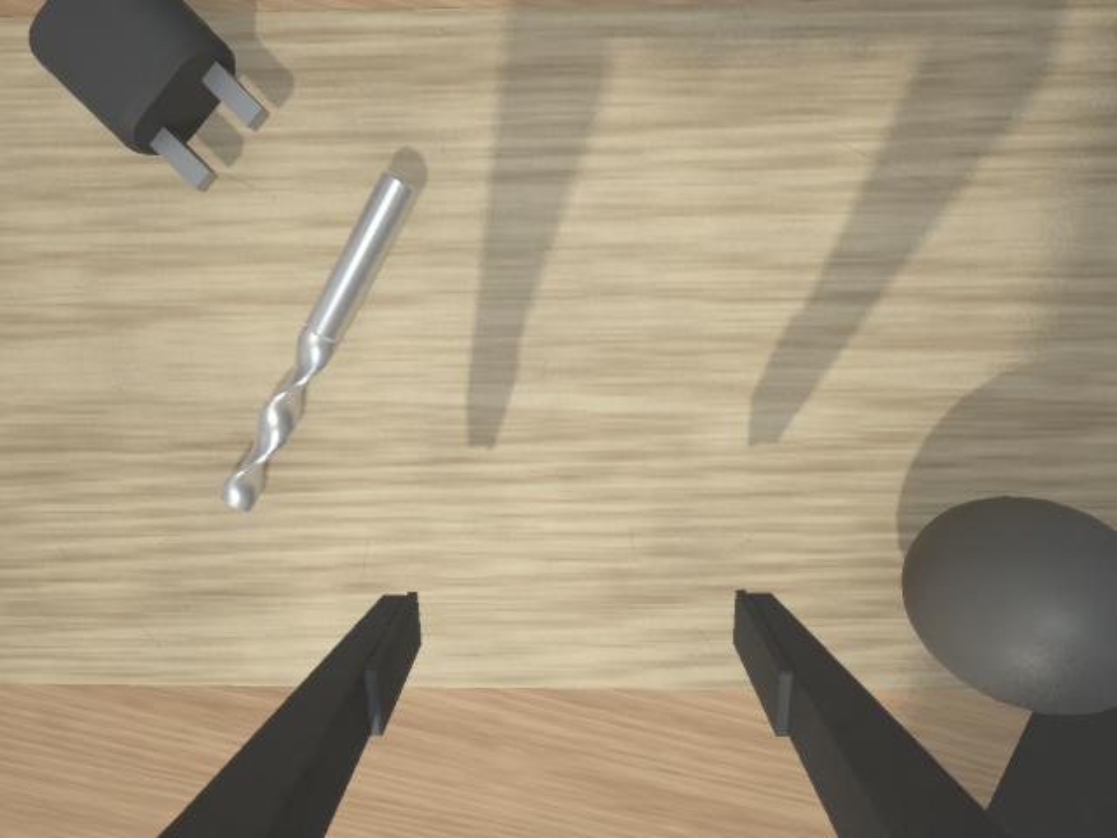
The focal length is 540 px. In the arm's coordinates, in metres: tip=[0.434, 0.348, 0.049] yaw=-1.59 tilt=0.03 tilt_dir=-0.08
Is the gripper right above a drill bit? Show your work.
Drill bit: at (325, 329)
Spot straight below the gripper: (574, 541)
Offset right in the picture: about -0.069 m
Offset up in the picture: about 0.070 m
Picture right, in the arm's axes = (cos(yaw), sin(yaw)) = (cos(-1.59), sin(-1.59)) = (-0.019, -1.000)
Picture up, in the arm's axes = (-sin(yaw), cos(yaw)) = (1.000, -0.019)
Move = offset right * picture right + offset up * picture up = -0.069 * (-0.019, -1.000) + 0.070 * (1.000, -0.019) = (0.071, 0.068) m
New position = tip + move = (0.434, 0.348) + (0.071, 0.068) = (0.505, 0.416) m
Length of the move = sqrt(0.071^2 + 0.068^2) = 0.098 m
Lined up (within 0.02 m)? 0.098 >= 0.02, so no
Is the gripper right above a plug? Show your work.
Plug: at (143, 74)
Spot straight below the gripper: (574, 541)
Offset right in the picture: about -0.103 m
Offset up in the picture: about 0.132 m
Picture right, in the arm's axes = (cos(yaw), sin(yaw)) = (cos(-1.59), sin(-1.59)) = (-0.019, -1.000)
Picture up, in the arm's axes = (-sin(yaw), cos(yaw)) = (1.000, -0.019)
Move = offset right * picture right + offset up * picture up = -0.103 * (-0.019, -1.000) + 0.132 * (1.000, -0.019) = (0.134, 0.100) m
New position = tip + move = (0.434, 0.348) + (0.134, 0.100) = (0.568, 0.448) m
Length of the move = sqrt(0.134^2 + 0.100^2) = 0.167 m
Lined up (within 0.02 m)? 0.167 >= 0.02, so no
